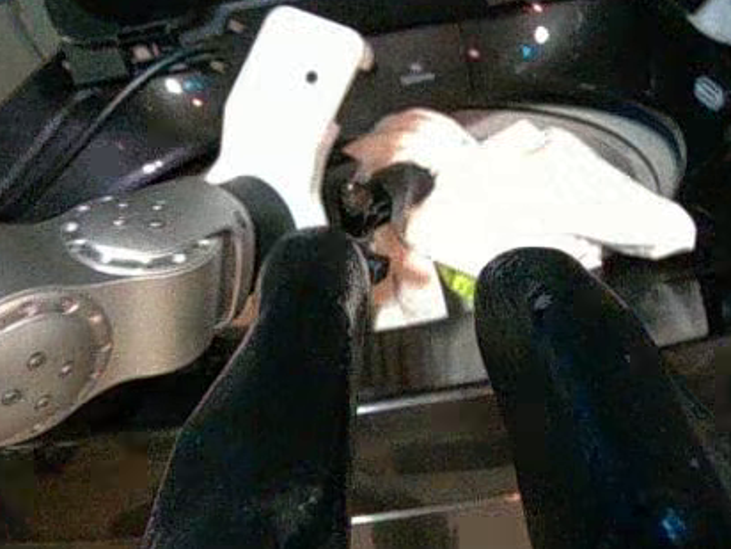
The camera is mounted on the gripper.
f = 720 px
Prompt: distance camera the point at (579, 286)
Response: roughly 0.085 metres

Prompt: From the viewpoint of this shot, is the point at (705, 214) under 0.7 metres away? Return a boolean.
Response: true

